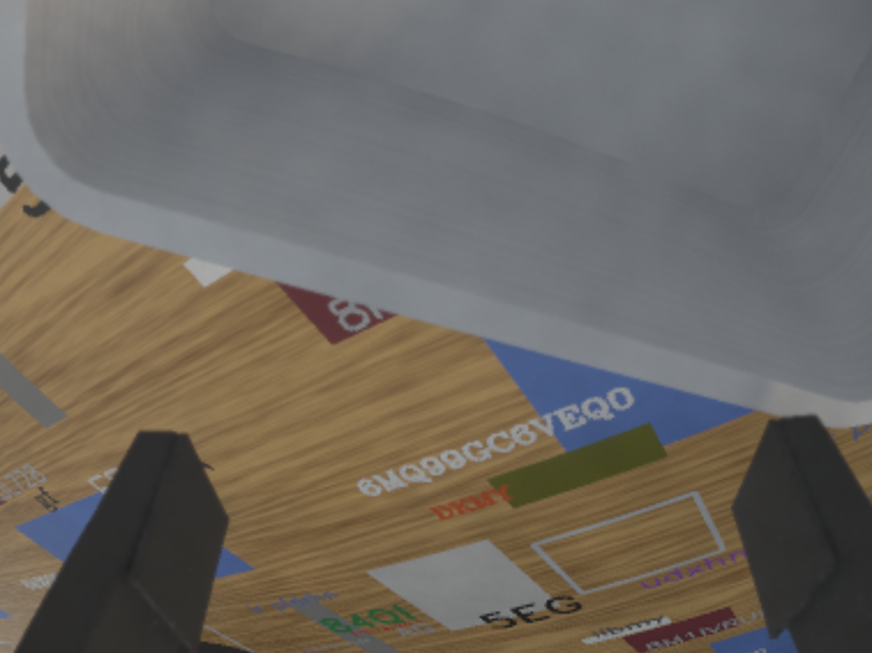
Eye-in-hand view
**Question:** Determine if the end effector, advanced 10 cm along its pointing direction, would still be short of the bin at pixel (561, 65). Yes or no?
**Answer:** No.

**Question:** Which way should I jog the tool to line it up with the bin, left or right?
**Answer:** Right.

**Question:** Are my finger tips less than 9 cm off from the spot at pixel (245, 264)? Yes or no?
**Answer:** Yes.

